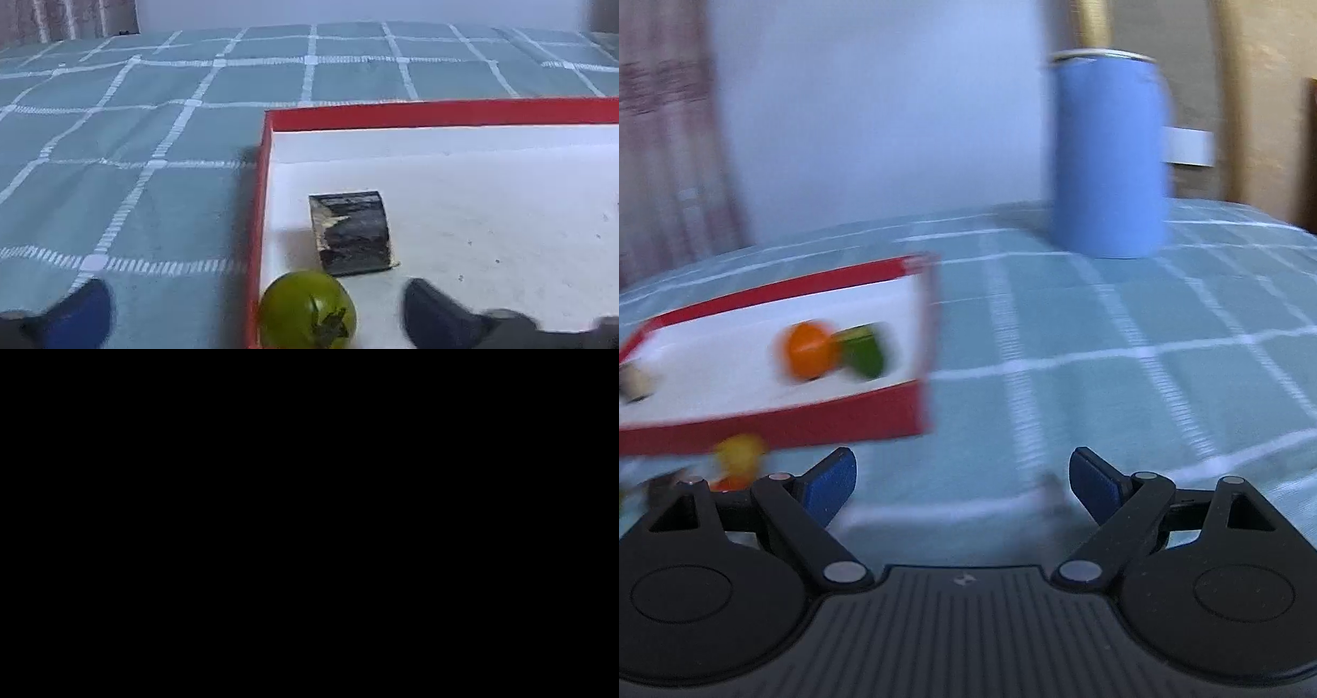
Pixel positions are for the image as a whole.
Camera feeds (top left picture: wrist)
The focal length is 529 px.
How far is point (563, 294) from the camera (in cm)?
19.4
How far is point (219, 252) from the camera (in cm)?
24.6
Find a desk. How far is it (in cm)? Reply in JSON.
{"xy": [4, 164], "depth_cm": 34.7}
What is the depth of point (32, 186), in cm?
31.3
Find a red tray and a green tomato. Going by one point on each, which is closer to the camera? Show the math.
Red tray: at (472, 111), depth ≈ 30.6 cm
Green tomato: at (306, 311), depth ≈ 16.3 cm
Depths: 16.3 < 30.6
Answer: green tomato
